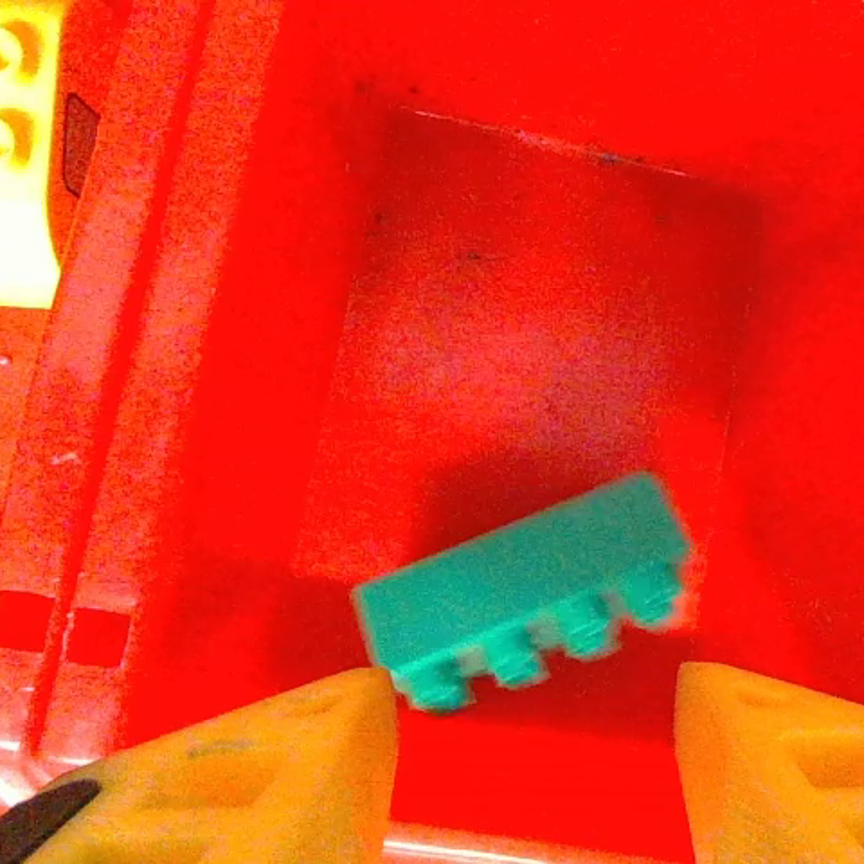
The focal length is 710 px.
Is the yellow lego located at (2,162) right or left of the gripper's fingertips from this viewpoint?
Left
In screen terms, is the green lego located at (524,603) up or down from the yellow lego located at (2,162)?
Down
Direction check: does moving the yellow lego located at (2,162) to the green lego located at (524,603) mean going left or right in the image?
Right
